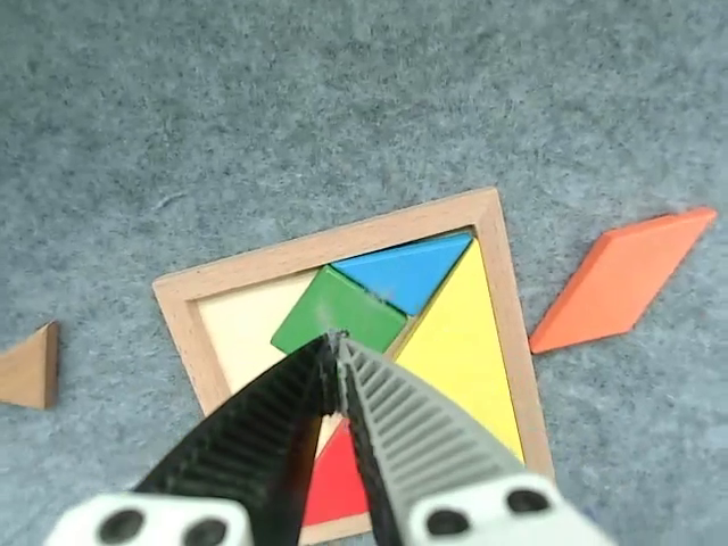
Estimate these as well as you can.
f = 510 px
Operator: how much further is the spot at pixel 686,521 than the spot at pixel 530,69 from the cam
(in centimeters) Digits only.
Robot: 4.8
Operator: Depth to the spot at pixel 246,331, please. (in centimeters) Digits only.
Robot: 18.8
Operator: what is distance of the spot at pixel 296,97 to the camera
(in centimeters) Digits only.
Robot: 16.8
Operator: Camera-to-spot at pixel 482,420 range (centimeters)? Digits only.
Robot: 19.0
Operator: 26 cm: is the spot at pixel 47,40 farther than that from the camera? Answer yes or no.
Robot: No.
